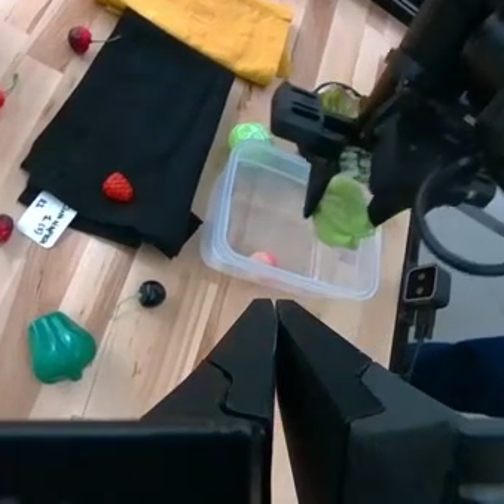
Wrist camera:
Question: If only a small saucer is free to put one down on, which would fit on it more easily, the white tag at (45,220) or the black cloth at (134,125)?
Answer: the white tag

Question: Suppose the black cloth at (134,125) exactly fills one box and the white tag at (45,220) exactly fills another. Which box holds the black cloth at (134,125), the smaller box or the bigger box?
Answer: the bigger box

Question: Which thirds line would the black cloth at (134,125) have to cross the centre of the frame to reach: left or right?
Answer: right

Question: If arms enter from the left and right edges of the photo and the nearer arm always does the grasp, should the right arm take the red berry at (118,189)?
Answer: no

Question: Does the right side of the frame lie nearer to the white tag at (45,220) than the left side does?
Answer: no

